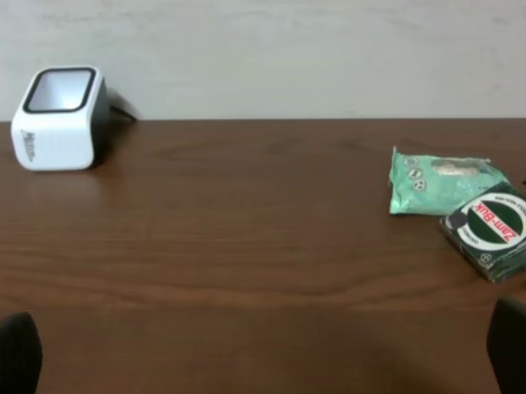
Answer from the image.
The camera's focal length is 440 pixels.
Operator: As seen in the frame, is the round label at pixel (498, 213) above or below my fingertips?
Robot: Above
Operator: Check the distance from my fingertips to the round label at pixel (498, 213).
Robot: Around 13.0in
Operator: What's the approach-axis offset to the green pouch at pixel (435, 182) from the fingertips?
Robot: Around 12.0in
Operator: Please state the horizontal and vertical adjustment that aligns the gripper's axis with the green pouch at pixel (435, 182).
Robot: Right by 6.6in, down by 3.8in
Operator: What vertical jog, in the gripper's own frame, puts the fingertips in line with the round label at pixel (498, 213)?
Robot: Down by 3.8in
